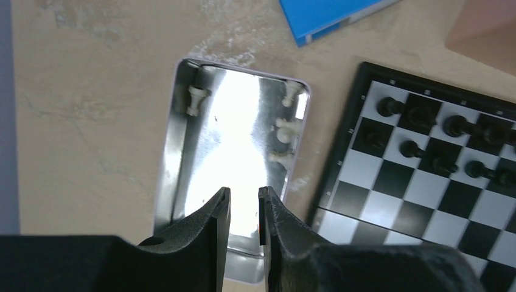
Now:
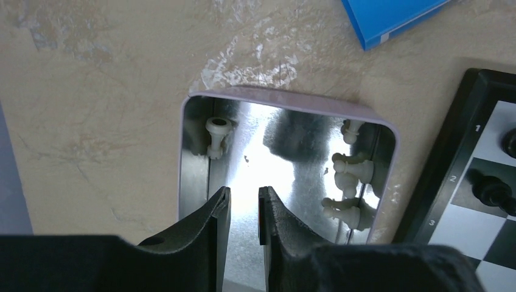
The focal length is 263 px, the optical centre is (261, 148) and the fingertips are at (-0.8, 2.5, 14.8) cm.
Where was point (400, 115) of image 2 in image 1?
[320, 91]
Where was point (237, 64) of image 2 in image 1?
[213, 50]
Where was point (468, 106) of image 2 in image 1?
[357, 84]
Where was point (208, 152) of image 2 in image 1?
[188, 110]
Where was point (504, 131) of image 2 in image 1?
[378, 100]
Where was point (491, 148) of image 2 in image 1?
[371, 111]
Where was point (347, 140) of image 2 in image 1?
[285, 104]
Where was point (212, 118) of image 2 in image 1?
[193, 85]
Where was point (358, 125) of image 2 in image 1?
[292, 93]
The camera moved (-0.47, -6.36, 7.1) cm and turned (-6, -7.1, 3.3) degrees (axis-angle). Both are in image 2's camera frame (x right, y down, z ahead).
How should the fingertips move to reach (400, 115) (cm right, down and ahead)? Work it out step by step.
Same point in image 1: (320, 91)
Lens distortion: small
With the camera's turn undone = (320, 91) rotated by (6, 7.1, -3.3) degrees = (353, 54)
Disparity in y = 54 - 115 = -61 px
Pixels from centre = 54 - 148 = -94 px
Depth = (focal length * move down - pixels from centre * move ahead) / disparity = (263 * (-6.36) - (-94) * 7.1) / (-61) = (-1672.68 - (-667.4)) / (-61) = -1005.28 / (-61) = 16.5 cm
Right of the camera = (x - centre x) * depth / focal length = (400 - 261) * 16.5 / 263 = 8.7 cm
Down from the camera = (y - centre y) * depth / focal length = (115 - 148) * 16.5 / 263 = -2.1 cm
From the fingertips = (right, down, depth) - fingertips = (8.7, -2.1, 16.5) - (-0.8, 2.5, 14.8) = (9.5, -4.6, 1.7) cm
Would the fingertips close on that exact spot? no
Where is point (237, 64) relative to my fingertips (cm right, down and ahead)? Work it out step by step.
Same point in image 1: (213, 50)
Lens distortion: small
With the camera's turn undone = (213, 50) rotated by (6, 7.1, -3.3) degrees = (238, 21)
Disparity in y = 21 - 64 = -43 px
Pixels from centre = 21 - 148 = -127 px
Depth = (focal length * move down - pixels from centre * move ahead) / disparity = (263 * (-6.36) - (-127) * 7.1) / (-43) = (-1672.68 - (-901.7)) / (-43) = -770.98 / (-43) = 17.9 cm
Right of the camera = (x - centre x) * depth / focal length = (237 - 261) * 17.9 / 263 = -1.6 cm
Down from the camera = (y - centre y) * depth / focal length = (64 - 148) * 17.9 / 263 = -5.7 cm
From the fingertips = (right, down, depth) - fingertips = (-1.6, -5.7, 17.9) - (-0.8, 2.5, 14.8) = (-0.8, -8.2, 3.1) cm
Would the fingertips close on that exact spot? no
